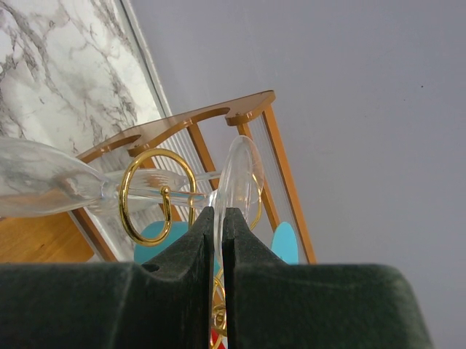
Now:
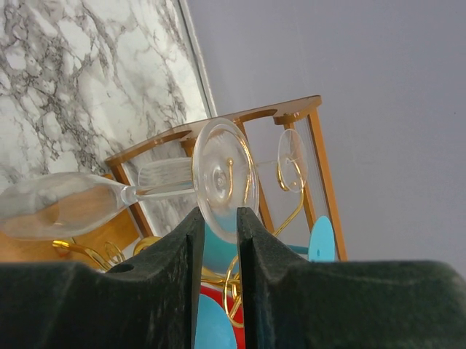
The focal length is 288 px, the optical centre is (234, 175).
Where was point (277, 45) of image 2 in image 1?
[227, 36]
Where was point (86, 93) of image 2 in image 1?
[13, 101]
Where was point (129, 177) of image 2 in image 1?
hidden
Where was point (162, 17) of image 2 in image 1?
[98, 9]
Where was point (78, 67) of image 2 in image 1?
[0, 71]
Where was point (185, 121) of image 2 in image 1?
[136, 122]
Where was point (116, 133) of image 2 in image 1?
[55, 143]
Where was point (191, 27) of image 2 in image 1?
[133, 19]
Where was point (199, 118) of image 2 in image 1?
[151, 119]
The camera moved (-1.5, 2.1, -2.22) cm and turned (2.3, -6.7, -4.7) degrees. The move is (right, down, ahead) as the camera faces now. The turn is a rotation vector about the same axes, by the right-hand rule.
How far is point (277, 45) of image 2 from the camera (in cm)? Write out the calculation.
In image 1: (227, 36)
Lens distortion: small
Without the rotation = (227, 36) rotated by (-2.3, 6.7, 4.7) degrees = (271, 50)
Disparity in x = 271 − 277 = -6 px, too small to triangulate
Estimated depth ≈ 57.3 cm
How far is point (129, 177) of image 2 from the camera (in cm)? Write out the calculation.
In image 1: hidden, so can't triangulate
Estimated depth ≈ 50.2 cm
